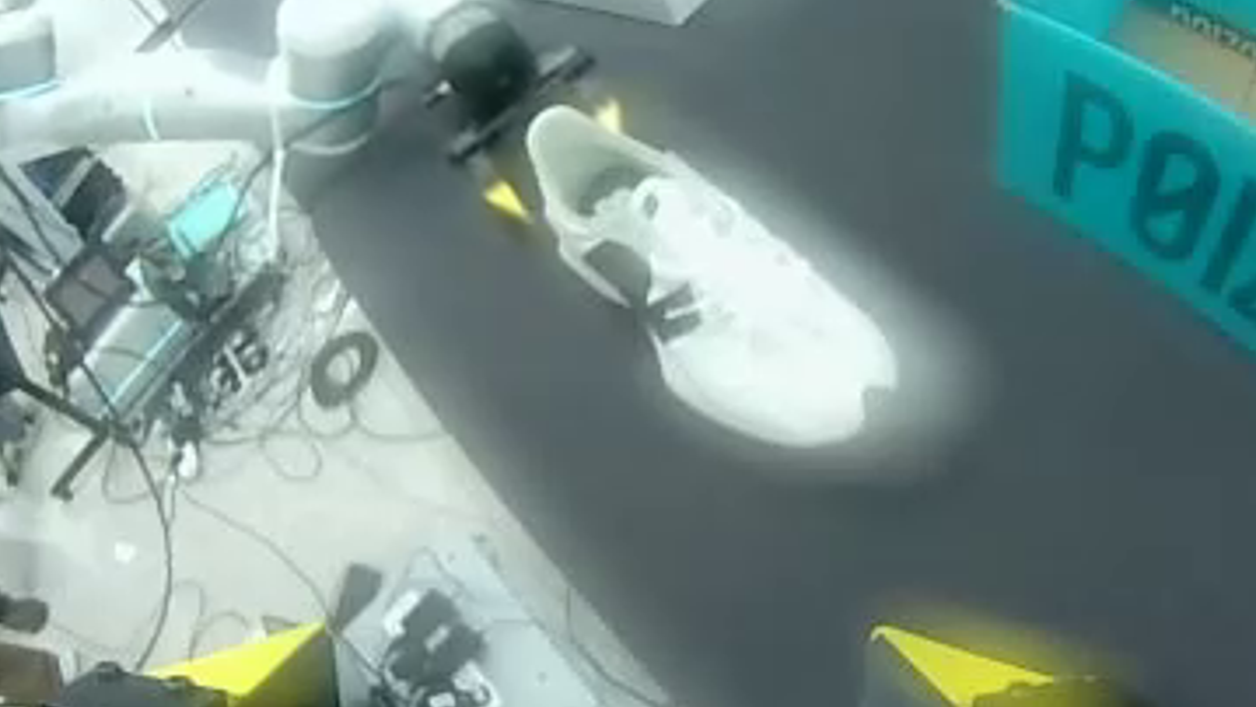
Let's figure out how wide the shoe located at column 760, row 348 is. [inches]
Roughly 3.7 in.

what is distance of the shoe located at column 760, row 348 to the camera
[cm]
Somewhere near 40.6 cm.

